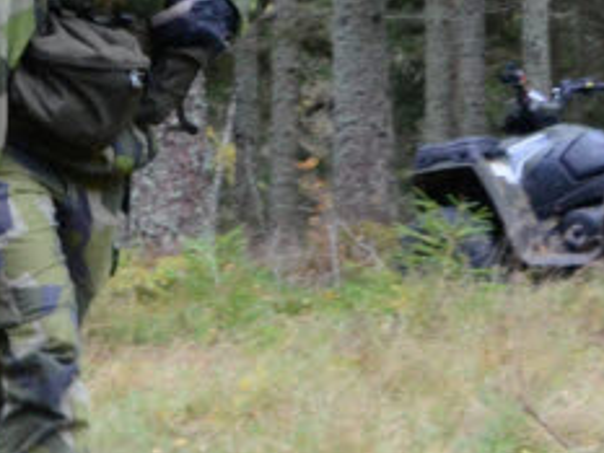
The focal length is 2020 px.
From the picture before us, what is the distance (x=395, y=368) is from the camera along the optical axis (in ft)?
30.5

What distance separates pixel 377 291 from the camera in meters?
11.2

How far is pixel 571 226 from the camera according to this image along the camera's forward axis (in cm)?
1437

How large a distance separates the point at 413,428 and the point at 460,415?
0.28m

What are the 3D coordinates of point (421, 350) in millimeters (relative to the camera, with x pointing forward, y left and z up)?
(9609, -540, -573)

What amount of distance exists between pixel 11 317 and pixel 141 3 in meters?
0.92

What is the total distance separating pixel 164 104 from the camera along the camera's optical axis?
556cm

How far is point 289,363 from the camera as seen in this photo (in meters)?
9.60

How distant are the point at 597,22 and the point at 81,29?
28.8 metres

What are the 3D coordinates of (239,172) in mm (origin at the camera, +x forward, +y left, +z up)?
(26118, 806, 698)

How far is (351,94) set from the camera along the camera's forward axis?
16196 mm

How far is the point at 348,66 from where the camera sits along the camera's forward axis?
1615 centimetres

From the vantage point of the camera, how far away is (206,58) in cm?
559

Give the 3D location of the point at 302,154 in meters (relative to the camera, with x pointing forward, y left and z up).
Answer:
(30.97, 0.02, 1.10)

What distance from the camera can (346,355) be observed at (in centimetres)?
970

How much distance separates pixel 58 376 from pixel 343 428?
313cm
